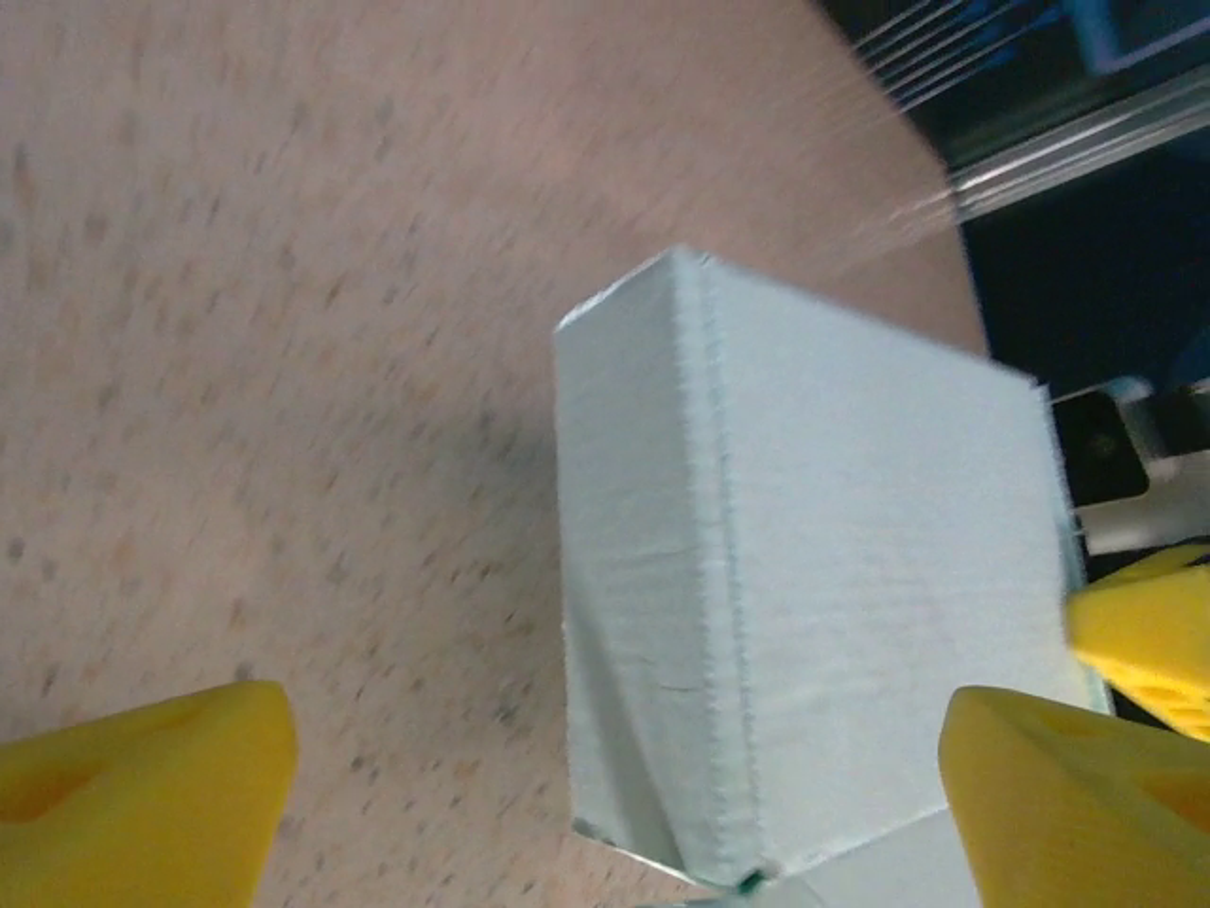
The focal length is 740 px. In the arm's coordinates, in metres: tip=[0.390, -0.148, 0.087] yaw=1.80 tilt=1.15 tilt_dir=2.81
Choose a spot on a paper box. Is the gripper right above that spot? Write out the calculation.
Paper box: pixel (813, 500)
Where the gripper would land: (307, 734)
Error right in the image ≈ 0.046 m
Error up in the image ≈ 0.041 m
Image right, in the arm's axes = (cos(yaw), sin(yaw)) = (cos(1.80), sin(1.80)) = (-0.227, 0.974)
Image up, in the arm's axes = (-sin(yaw), cos(yaw)) = (-0.974, -0.227)
Move = error right × image right + error up × image up = 0.046 × (-0.227, 0.974) + 0.041 × (-0.974, -0.227) = (-0.050, 0.035) m
Goal = tip + move = (0.390, -0.148) + (-0.050, 0.035) = (0.340, -0.113) m
Length of the move = √((-0.050)² + 0.035²) = 0.061 m
Lined up (within 0.02 m)? 0.061 ≥ 0.02, so no
